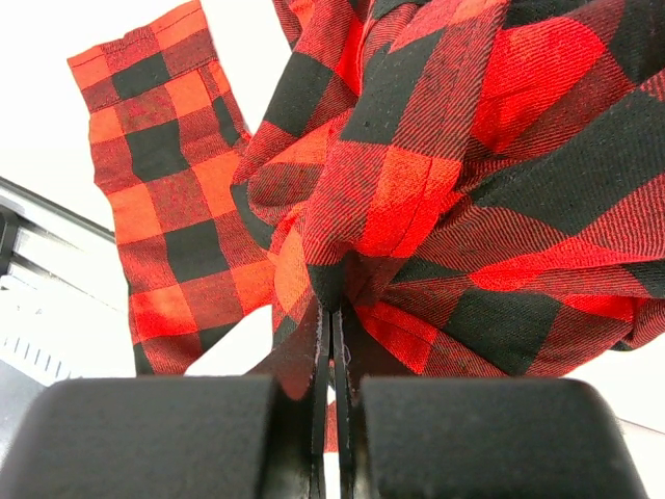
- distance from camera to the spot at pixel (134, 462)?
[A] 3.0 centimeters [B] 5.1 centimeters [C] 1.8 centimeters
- A
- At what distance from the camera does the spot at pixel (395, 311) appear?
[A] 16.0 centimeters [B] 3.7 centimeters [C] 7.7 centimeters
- A
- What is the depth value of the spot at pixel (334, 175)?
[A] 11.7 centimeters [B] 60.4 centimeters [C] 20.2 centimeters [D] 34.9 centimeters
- A
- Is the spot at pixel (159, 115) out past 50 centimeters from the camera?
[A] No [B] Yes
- A
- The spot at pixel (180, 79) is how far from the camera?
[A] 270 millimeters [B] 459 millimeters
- A
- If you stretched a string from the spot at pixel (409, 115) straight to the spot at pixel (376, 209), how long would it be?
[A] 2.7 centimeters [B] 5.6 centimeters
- A
